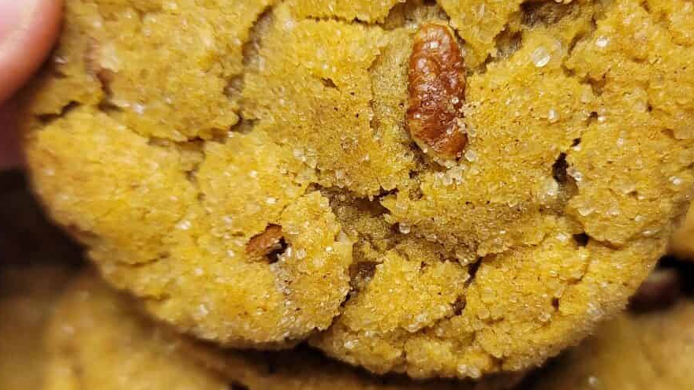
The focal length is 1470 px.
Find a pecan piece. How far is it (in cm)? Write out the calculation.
Pixel: (436, 91)
Edge pixels: (433, 21), (440, 156)
Size in pixels = sqrt((440 - 433)^2 + (156 - 21)^2) = 135 px
Actual size: about 1.4 cm
Distance = focal length * actual size / size in pixels = 1470 * 1.4 / 135 = 15.2 cm
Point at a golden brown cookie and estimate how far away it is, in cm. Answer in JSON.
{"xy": [370, 26], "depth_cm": 15.1}
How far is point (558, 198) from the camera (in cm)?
15.5
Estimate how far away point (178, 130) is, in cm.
15.9
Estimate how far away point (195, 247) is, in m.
0.160
